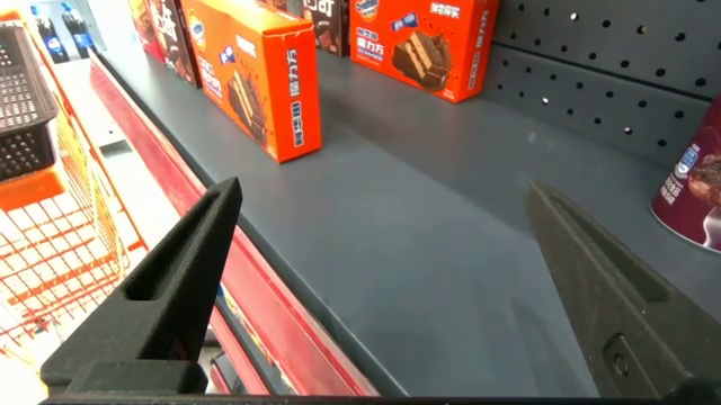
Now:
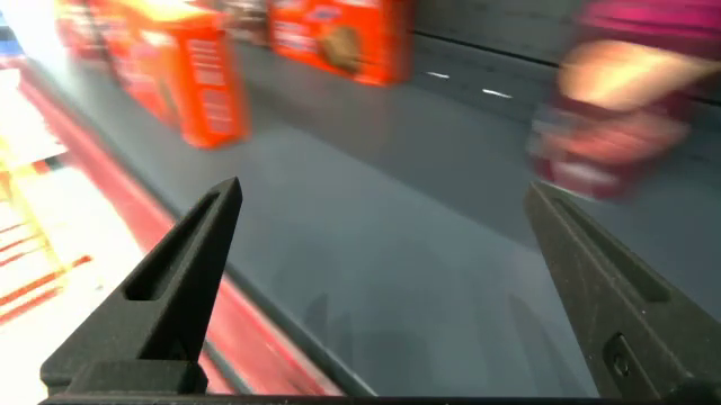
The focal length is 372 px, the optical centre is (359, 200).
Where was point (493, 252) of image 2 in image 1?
hidden
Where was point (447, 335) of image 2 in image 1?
out of view
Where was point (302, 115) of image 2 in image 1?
[378, 129]
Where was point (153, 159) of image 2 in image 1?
[228, 169]
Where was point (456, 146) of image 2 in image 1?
[552, 176]
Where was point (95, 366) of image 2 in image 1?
on the gripper
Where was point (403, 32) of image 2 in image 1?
[490, 44]
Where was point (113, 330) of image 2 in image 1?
on the gripper
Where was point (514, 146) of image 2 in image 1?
[619, 180]
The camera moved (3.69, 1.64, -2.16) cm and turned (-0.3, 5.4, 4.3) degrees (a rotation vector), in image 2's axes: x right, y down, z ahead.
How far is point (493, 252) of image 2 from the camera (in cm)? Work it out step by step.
Match in image 1: hidden, so can't triangulate
Estimated depth ≈ 23.9 cm
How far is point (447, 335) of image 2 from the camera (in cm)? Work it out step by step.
Match in image 1: out of view, so can't triangulate
Estimated depth ≈ 19.5 cm
